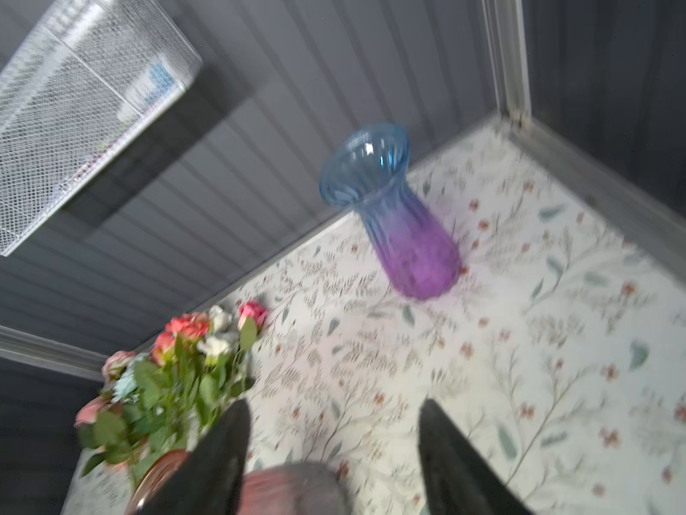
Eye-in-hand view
camera to the spot at (254, 358) distance pls 54.3 centimetres.
Along the viewing direction, how far away is the spot at (588, 385)? 29.3 centimetres.
Which is the more faraway one, the spot at (214, 105) or the spot at (215, 264)? The spot at (215, 264).
